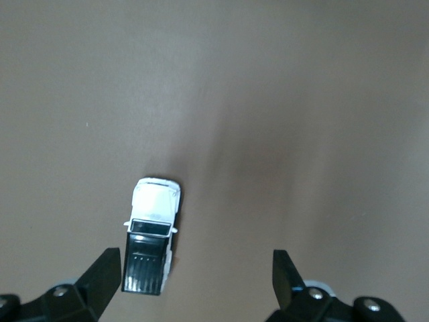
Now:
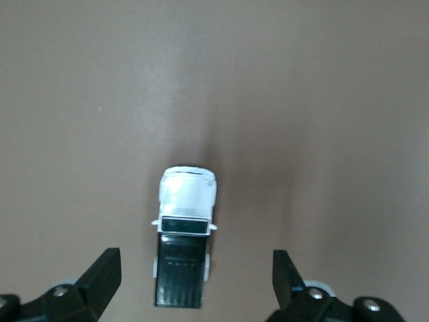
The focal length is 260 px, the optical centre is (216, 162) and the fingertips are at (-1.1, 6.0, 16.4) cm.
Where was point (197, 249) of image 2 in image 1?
[158, 248]
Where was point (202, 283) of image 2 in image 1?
[162, 275]
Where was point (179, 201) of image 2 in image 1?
[148, 207]
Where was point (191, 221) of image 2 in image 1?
[156, 224]
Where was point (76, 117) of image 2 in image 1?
[66, 129]
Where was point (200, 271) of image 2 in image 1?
[160, 265]
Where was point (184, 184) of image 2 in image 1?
[152, 193]
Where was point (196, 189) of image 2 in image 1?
[162, 198]
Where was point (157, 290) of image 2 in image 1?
[124, 279]
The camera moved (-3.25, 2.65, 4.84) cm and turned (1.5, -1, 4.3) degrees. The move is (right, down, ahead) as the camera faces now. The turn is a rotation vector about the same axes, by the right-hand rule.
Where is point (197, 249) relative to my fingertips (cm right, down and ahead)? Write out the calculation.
Match in image 1: (158, 248)
Lens distortion: small
With the camera's turn undone = (158, 248) rotated by (-1.5, 1, -4.3) degrees = (169, 259)
Parallax in x = 169 − 197 = -28 px
Pixels from centre = 169 − 216 = -47 px
Depth = (focal length × move right − pixels from centre × move ahead) ÷ parallax = (260 × (-3.25) − (-47) × 4.84) ÷ (-28) = (-845 − (-227.48)) ÷ (-28) = -617.52 ÷ (-28) = 22.1 cm
Right of the camera = (x − centre x) × depth ÷ focal length = (197 − 216) × 22.1 ÷ 260 = -1.6 cm
Down from the camera = (y − centre y) × depth ÷ focal length = (249 − 162) × 22.1 ÷ 260 = 7.4 cm
Offset = (right, down, depth) − fingertips = (-1.6, 7.4, 22.1) − (-1.1, 6.0, 16.4) = (-0.5, 1.4, 5.7) cm
Would closing now pinch that exact spot? no
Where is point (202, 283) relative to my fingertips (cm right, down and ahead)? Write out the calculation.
Match in image 1: (162, 275)
Lens distortion: small
With the camera's turn undone = (162, 275) rotated by (-1.5, 1, -4.3) degrees = (175, 286)
Parallax in x = 175 − 202 = -27 px
Pixels from centre = 175 − 216 = -41 px
Depth = (focal length × move right − pixels from centre × move ahead) ÷ parallax = (260 × (-3.25) − (-41) × 4.84) ÷ (-27) = (-845 − (-198.44)) ÷ (-27) = -646.56 ÷ (-27) = 23.9 cm
Right of the camera = (x − centre x) × depth ÷ focal length = (202 − 216) × 23.9 ÷ 260 = -1.3 cm
Down from the camera = (y − centre y) × depth ÷ focal length = (283 − 162) × 23.9 ÷ 260 = 11.1 cm
Offset = (right, down, depth) − fingertips = (-1.3, 11.1, 23.9) − (-1.1, 6.0, 16.4) = (-0.2, 5.1, 7.5) cm
Would closing now pinch that exact spot? no
